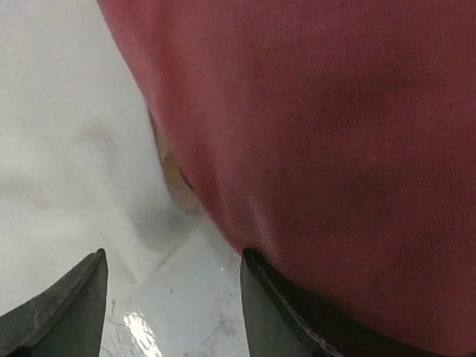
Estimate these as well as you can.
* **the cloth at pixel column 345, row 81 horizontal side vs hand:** right
